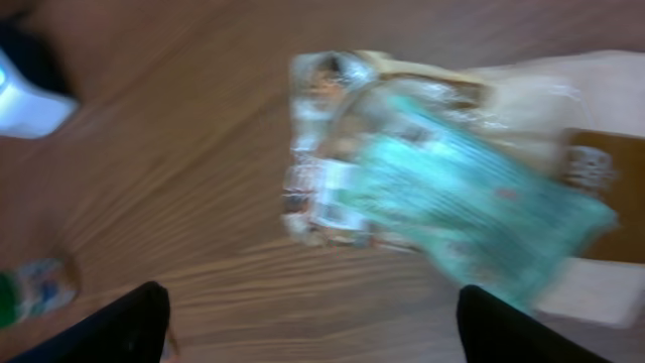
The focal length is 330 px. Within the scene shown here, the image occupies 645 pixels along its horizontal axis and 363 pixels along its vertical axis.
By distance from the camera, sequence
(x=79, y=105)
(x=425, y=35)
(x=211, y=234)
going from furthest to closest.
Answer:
1. (x=79, y=105)
2. (x=211, y=234)
3. (x=425, y=35)

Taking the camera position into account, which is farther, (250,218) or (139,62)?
(139,62)

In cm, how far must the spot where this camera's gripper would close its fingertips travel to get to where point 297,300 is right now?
20.8

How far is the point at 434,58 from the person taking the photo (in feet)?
0.74

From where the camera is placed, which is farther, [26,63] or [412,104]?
[26,63]

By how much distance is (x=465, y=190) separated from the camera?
0.17 m

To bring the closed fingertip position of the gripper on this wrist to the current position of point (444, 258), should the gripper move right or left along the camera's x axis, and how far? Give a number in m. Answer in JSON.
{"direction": "right", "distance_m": 0.068}

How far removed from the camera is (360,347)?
268 millimetres

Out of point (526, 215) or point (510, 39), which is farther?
point (510, 39)

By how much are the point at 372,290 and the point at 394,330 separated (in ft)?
0.11

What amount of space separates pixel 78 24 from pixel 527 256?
0.50 meters

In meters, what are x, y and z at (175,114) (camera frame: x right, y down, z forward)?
(-0.145, -0.066, 0.329)

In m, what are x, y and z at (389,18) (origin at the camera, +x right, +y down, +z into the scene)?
(0.050, -0.116, 0.234)

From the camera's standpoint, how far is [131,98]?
35.4cm

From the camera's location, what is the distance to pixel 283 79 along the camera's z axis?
27.4 centimetres

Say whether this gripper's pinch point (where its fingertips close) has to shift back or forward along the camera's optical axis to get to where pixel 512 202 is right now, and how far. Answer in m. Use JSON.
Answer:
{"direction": "forward", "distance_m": 0.065}

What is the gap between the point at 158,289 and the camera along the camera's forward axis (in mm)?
90

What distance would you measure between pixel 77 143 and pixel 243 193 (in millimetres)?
259

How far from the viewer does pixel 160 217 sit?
35.3cm

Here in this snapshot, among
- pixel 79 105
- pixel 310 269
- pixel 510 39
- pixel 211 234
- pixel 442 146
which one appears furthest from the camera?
pixel 79 105

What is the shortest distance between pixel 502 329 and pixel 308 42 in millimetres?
242

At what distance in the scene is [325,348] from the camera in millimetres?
282

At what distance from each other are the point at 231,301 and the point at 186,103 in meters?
0.20

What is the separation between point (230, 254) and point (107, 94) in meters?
0.24

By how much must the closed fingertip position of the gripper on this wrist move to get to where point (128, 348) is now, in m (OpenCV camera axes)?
(-0.046, 0.005, -0.017)

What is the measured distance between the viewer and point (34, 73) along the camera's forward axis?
36.6cm

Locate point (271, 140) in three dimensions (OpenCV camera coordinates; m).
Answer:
(-0.042, -0.034, 0.285)
